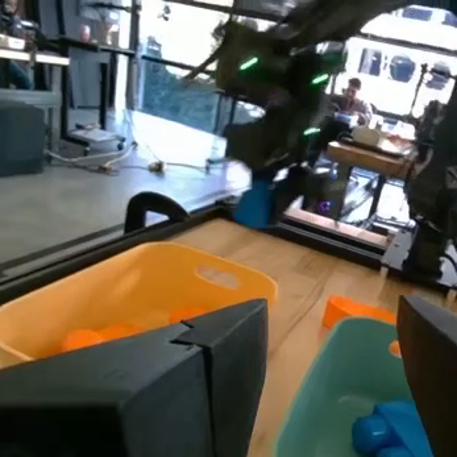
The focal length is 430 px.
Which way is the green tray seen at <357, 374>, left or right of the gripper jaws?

right

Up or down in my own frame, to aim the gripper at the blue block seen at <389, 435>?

down

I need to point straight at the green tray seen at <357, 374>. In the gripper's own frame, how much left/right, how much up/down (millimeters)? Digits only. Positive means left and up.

(-47, -188)

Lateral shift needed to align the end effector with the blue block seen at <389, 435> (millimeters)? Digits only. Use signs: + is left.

-63

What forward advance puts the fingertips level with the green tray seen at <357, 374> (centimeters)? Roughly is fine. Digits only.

22

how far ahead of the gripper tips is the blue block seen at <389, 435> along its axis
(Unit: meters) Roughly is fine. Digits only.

0.16

